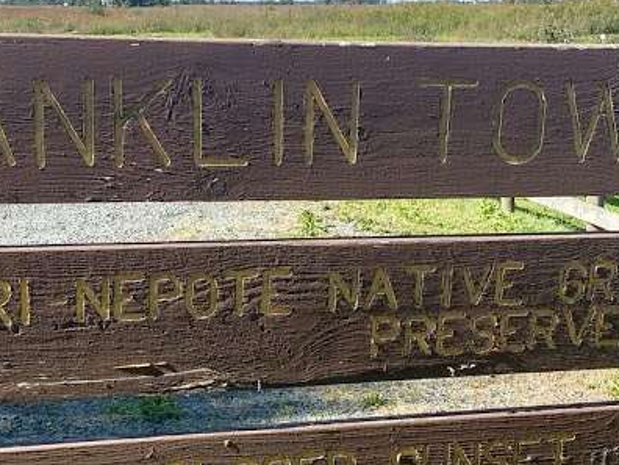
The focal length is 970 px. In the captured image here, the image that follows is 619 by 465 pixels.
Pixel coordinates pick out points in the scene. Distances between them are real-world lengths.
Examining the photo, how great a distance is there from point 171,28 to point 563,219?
29.4 m

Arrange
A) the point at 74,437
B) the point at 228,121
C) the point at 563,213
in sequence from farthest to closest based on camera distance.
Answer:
the point at 563,213 > the point at 74,437 > the point at 228,121

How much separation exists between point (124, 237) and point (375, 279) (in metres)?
7.75

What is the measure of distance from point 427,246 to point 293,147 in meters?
0.39

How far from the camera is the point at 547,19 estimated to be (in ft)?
116

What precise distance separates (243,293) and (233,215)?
8762 millimetres

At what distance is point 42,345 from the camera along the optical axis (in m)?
2.01

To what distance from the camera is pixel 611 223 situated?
323 inches

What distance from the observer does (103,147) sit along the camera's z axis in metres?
1.95

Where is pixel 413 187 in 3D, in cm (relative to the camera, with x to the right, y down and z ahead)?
(23, -10, 210)

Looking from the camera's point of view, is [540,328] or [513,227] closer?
[540,328]

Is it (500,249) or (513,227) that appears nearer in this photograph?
(500,249)

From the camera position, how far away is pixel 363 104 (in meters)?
2.05

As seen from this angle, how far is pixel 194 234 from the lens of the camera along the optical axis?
963cm

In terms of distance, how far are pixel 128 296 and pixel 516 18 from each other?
3617cm

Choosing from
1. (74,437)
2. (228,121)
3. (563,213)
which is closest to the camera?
(228,121)

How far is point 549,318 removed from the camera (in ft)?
7.30

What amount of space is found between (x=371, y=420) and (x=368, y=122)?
700 millimetres

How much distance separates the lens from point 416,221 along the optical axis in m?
10.1

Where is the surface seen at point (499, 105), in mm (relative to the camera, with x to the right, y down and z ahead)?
(417, -278, 2102)

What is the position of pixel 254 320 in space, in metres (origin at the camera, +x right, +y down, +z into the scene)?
(-0.12, 0.19, 2.10)

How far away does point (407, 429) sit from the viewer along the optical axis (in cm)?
225

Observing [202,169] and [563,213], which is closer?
[202,169]
